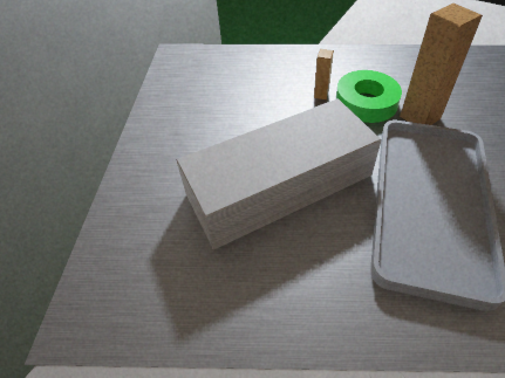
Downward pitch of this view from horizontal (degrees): 52
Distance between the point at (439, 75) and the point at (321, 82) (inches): 4.8
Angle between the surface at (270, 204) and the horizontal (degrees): 90
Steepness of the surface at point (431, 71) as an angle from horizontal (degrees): 90
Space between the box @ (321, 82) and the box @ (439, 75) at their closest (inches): 3.2
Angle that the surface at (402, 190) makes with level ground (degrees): 0
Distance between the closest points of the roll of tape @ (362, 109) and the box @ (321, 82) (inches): 0.4
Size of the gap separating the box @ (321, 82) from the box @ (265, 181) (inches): 2.2
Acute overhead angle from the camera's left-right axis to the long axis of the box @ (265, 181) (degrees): 27
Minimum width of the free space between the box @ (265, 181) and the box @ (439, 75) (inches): 3.1
